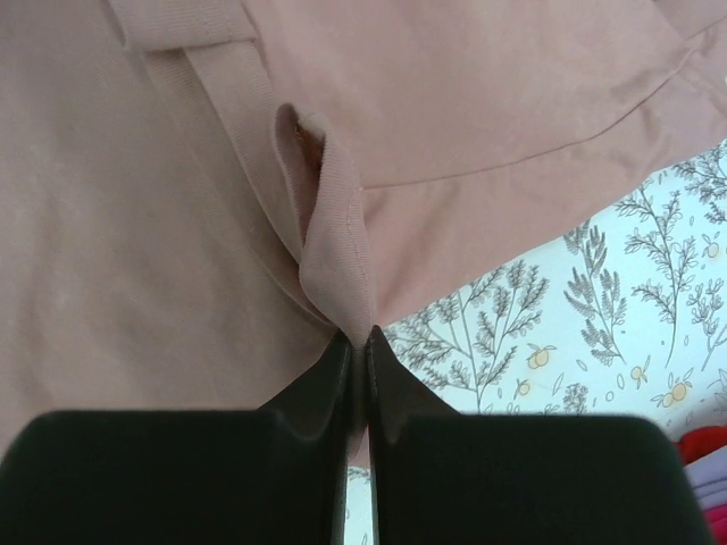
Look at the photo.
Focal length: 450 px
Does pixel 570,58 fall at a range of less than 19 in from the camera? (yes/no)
yes
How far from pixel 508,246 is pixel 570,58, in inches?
3.8 in
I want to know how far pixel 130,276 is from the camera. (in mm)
178 mm
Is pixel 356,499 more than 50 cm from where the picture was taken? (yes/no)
no
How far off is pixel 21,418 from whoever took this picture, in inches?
6.9 in
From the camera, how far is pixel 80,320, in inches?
6.9 in
